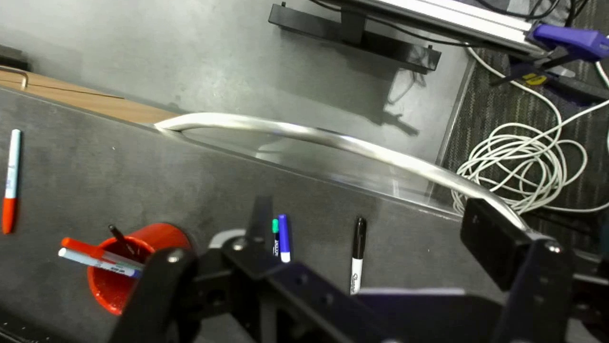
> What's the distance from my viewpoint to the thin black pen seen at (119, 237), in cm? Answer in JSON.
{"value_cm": 37.7}
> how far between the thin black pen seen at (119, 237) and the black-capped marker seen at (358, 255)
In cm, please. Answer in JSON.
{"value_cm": 26.7}
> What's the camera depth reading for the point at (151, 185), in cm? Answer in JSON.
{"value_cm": 44.6}
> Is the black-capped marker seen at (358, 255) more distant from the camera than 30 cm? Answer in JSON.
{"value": true}
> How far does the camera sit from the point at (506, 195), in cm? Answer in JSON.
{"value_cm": 120.2}
